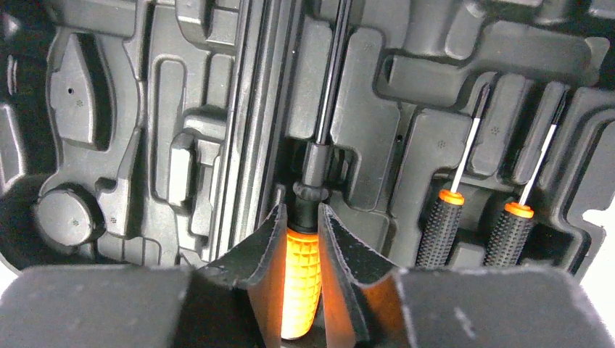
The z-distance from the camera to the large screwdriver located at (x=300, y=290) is 6.0 inches.
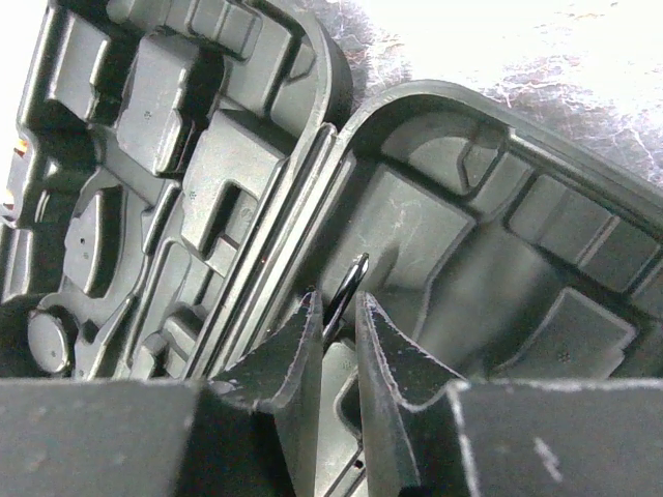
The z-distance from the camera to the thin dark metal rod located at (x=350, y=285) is 6.1 inches.
